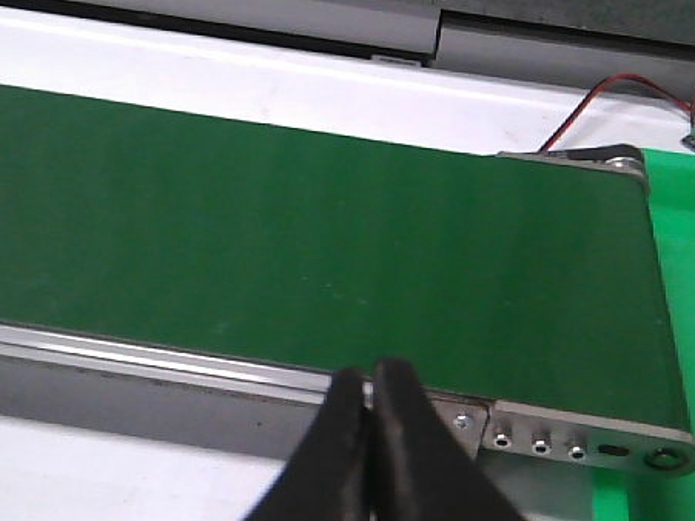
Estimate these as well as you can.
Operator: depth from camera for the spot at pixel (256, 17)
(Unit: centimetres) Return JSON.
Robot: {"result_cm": 56.1}
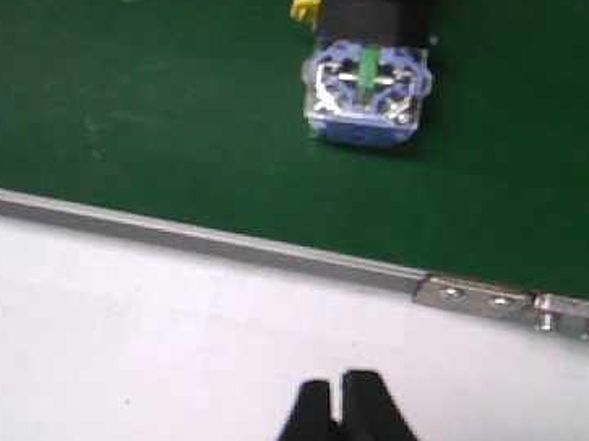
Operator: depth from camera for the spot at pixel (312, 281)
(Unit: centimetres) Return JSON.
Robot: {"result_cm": 31.1}
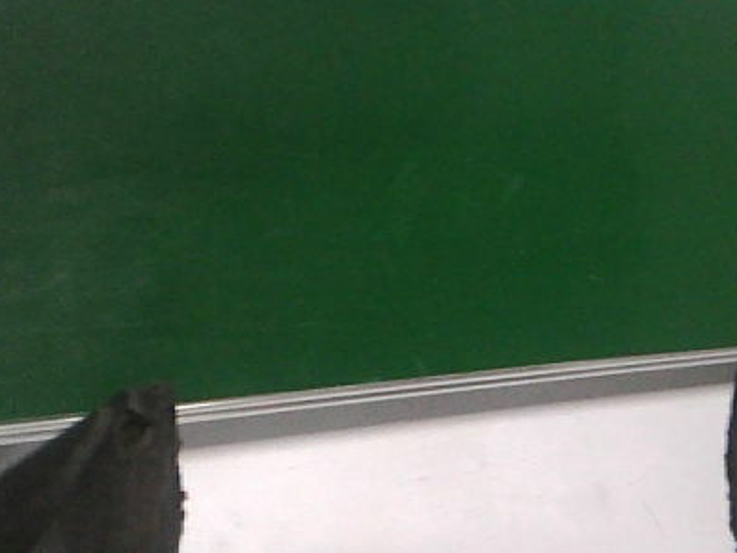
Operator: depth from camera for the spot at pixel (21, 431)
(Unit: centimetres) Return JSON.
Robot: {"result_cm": 24.0}
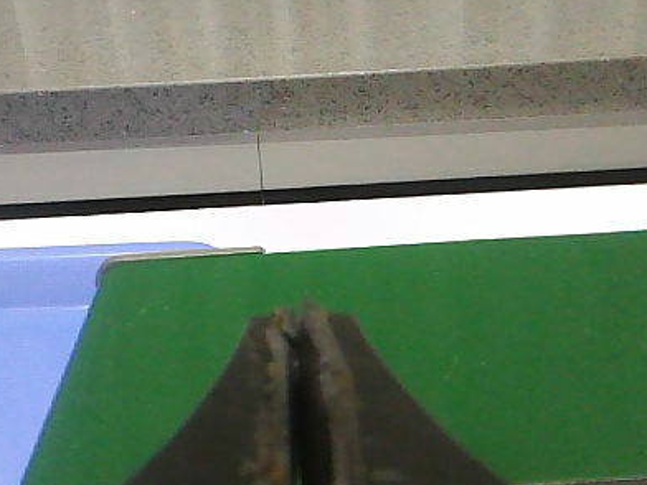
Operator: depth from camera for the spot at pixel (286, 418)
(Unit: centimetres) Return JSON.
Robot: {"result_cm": 8.6}
